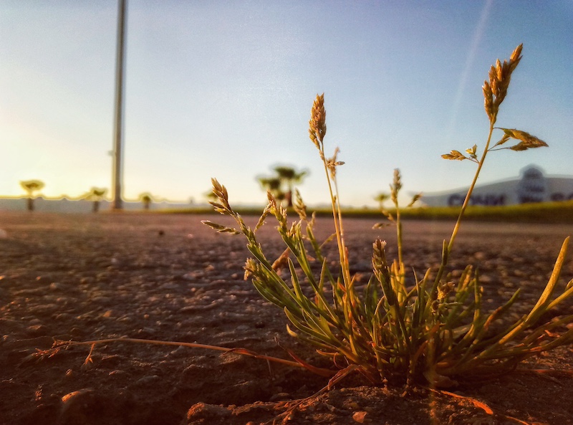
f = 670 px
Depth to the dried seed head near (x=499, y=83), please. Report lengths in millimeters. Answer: Its depth is about 170 millimeters.
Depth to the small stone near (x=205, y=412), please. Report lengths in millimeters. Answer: Its depth is about 196 millimeters.
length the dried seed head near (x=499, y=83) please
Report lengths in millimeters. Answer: I'd guess 20 millimeters.
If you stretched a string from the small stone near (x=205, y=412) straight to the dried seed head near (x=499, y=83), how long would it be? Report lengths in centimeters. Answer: 12.3 centimeters
